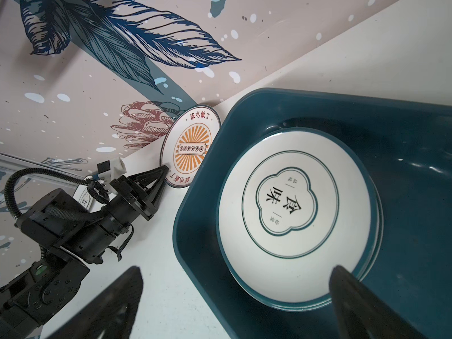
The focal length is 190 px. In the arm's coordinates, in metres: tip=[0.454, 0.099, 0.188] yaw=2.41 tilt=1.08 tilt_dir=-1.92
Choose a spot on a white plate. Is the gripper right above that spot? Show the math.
White plate: at (300, 217)
Spot straight below the gripper: (307, 274)
Gap right in the image ~ 0.001 m
Gap up in the image ~ 0.052 m
Image right, in the arm's axes = (cos(yaw), sin(yaw)) = (cos(2.41), sin(2.41)) = (-0.744, 0.668)
Image up, in the arm's axes = (-sin(yaw), cos(yaw)) = (-0.668, -0.744)
Move = gap right * image right + gap up * image up = 0.001 * (-0.744, 0.668) + 0.052 * (-0.668, -0.744) = (-0.035, -0.038) m
Target = tip + move = (0.454, 0.099) + (-0.035, -0.038) = (0.419, 0.061) m
Distance to move = sqrt((-0.035)**2 + (-0.038)**2) = 0.052 m
Lined up (within 0.02 m)? 0.052 >= 0.02, so no
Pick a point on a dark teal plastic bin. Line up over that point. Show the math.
Dark teal plastic bin: at (432, 153)
Spot straight below the gripper: (307, 274)
Gap right in the image ~ 0.128 m
Gap up in the image ~ 0.093 m
Image right, in the arm's axes = (cos(yaw), sin(yaw)) = (cos(2.41), sin(2.41)) = (-0.744, 0.668)
Image up, in the arm's axes = (-sin(yaw), cos(yaw)) = (-0.668, -0.744)
Move = gap right * image right + gap up * image up = 0.128 * (-0.744, 0.668) + 0.093 * (-0.668, -0.744) = (-0.157, 0.016) m
Target = tip + move = (0.454, 0.099) + (-0.157, 0.016) = (0.297, 0.115) m
Distance to move = sqrt((-0.157)**2 + 0.016**2) = 0.158 m
Lined up to begin with (within 0.02 m)? 0.158 >= 0.02, so no
